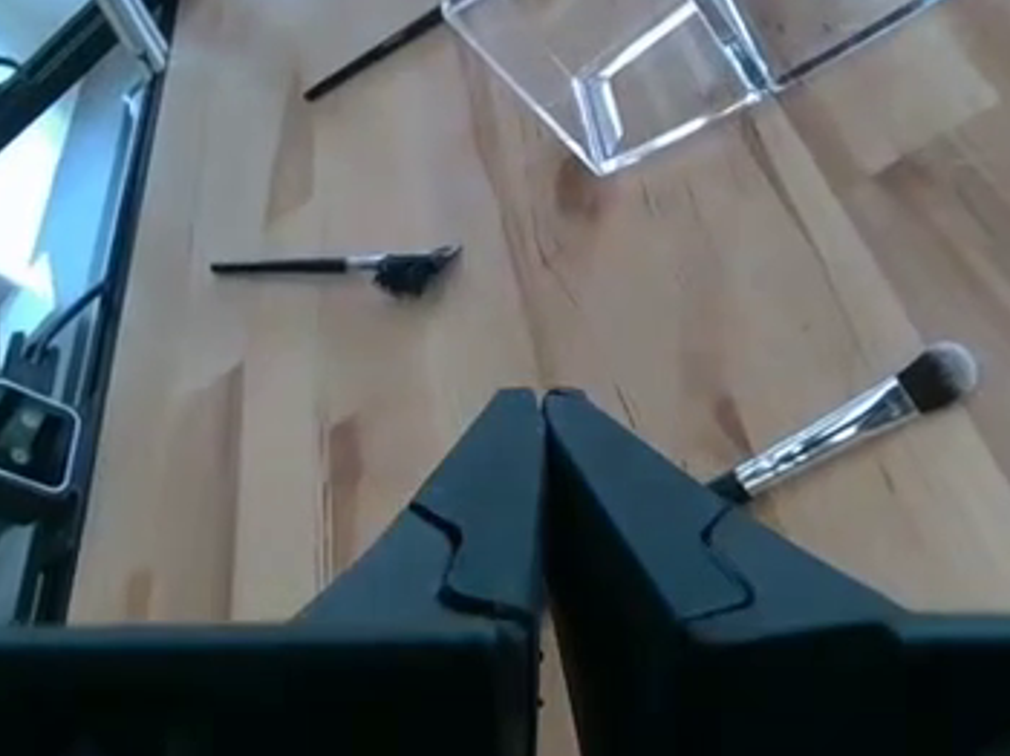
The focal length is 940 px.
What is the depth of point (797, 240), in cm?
23.9
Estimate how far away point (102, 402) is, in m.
0.43
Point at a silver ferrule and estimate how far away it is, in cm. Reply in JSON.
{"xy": [878, 408], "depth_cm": 20.1}
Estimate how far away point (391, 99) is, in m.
0.41
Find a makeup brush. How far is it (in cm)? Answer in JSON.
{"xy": [936, 379], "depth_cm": 19.5}
